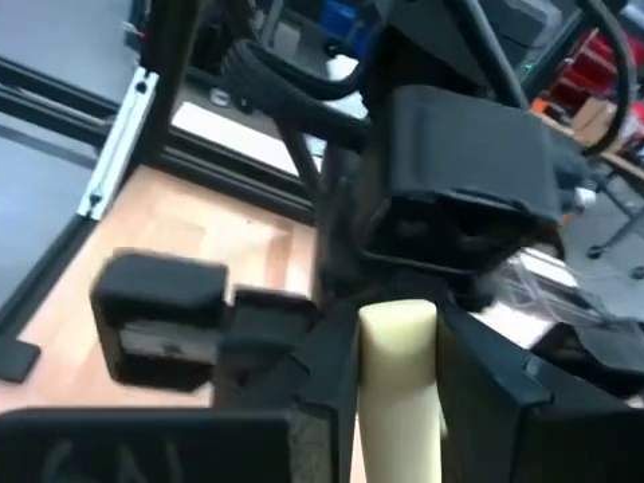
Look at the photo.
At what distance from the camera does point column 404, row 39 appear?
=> 151 mm
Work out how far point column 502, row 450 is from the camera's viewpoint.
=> 63 mm
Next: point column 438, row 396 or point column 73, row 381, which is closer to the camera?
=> point column 438, row 396
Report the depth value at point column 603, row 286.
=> 2954 mm
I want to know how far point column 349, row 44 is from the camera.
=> 3076 mm
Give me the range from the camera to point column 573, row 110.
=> 2956 mm
